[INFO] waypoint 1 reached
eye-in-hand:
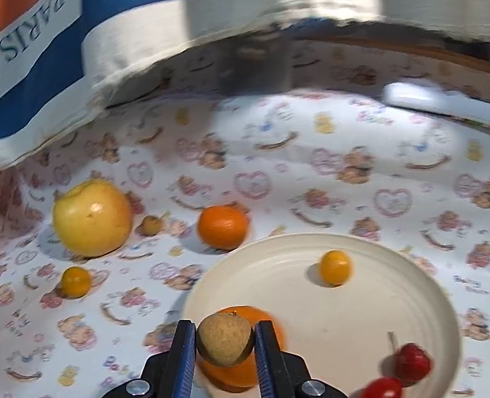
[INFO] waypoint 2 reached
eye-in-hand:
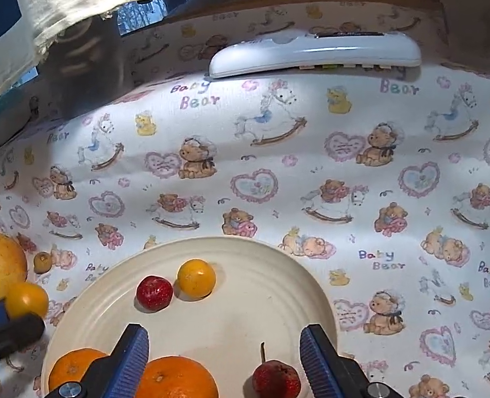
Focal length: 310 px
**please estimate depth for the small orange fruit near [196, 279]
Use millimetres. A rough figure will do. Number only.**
209

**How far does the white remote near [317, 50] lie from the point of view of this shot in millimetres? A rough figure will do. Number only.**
169

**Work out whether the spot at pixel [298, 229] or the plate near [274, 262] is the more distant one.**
spot at pixel [298, 229]

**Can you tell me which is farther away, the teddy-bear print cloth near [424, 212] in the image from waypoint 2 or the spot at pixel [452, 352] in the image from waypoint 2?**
teddy-bear print cloth near [424, 212] in the image from waypoint 2

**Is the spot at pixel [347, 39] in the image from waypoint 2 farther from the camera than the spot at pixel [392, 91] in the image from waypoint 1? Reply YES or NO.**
NO

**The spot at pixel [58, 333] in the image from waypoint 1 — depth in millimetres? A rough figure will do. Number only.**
200

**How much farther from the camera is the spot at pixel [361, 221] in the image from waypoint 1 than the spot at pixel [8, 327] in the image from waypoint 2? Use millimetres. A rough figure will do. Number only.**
161

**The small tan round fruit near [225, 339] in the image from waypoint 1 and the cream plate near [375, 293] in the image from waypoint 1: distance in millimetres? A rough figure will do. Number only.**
167

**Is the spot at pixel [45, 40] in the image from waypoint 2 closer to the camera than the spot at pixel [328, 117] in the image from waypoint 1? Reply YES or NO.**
YES

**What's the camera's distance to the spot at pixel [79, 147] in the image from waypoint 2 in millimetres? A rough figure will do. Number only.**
222

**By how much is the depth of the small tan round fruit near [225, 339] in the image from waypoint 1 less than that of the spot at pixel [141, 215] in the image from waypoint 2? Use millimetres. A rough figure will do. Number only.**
159

